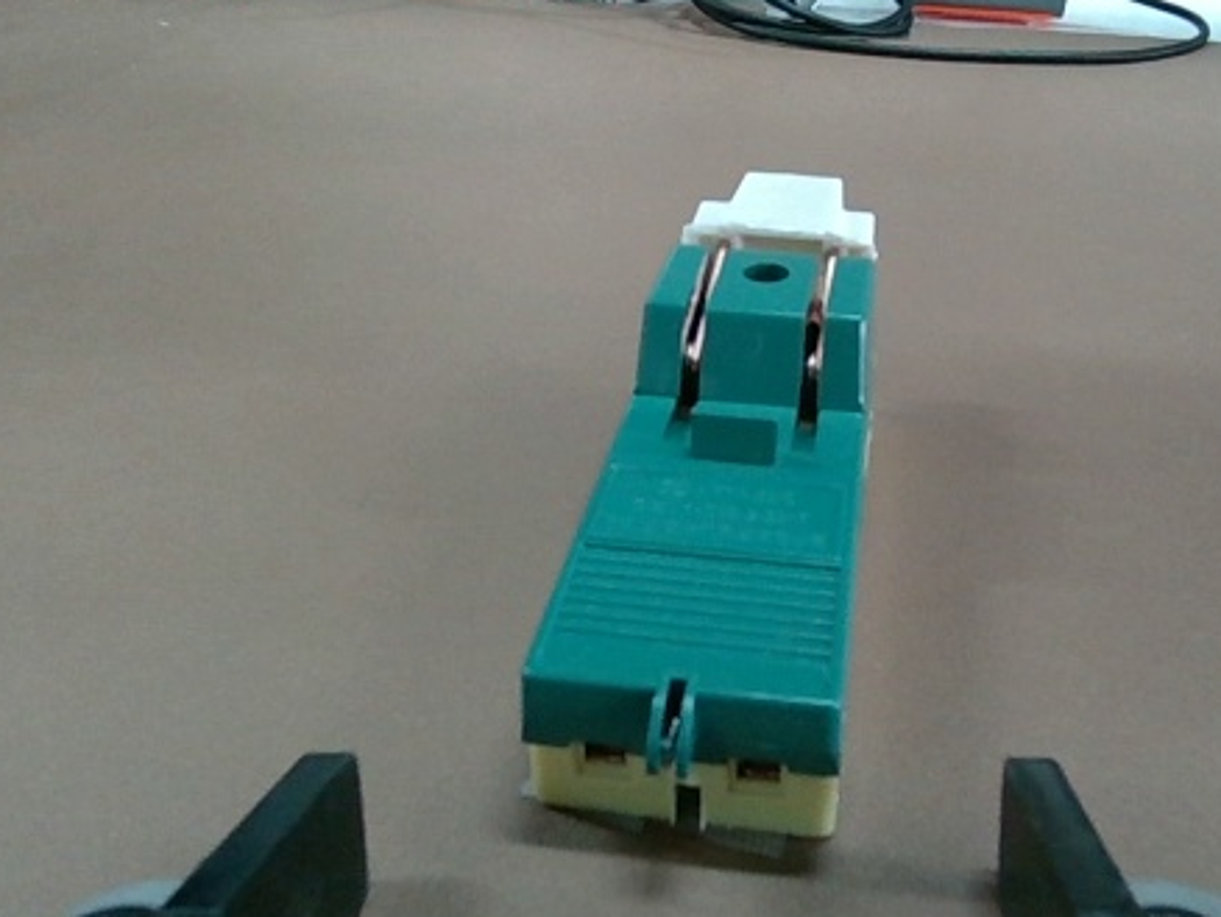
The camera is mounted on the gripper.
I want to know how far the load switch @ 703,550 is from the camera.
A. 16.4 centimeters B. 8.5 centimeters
A
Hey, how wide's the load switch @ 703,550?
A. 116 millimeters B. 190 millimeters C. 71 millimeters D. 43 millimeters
D
